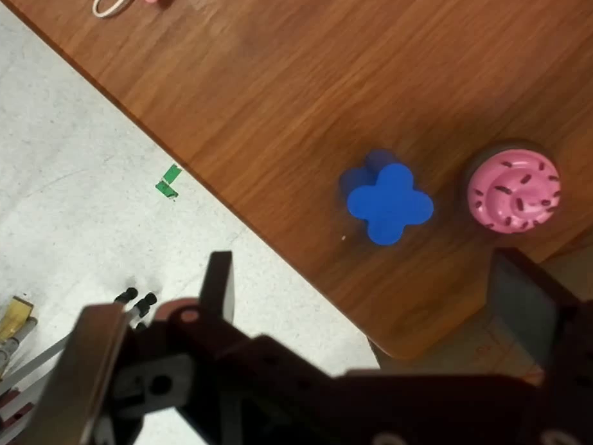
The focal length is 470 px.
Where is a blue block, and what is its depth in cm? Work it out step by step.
Location: (385, 202)
Endpoints: (356, 217), (412, 176)
Span in the image = √((412 - 356)² + (217 - 176)²) = 69 px
Actual span ≈ 3.4 cm
Depth = focal length × actual span / span in the image = 470 × 3.4 / 69 = 23.2 cm
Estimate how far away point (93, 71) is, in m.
0.256
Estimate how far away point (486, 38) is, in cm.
24.5
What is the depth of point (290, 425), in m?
0.078
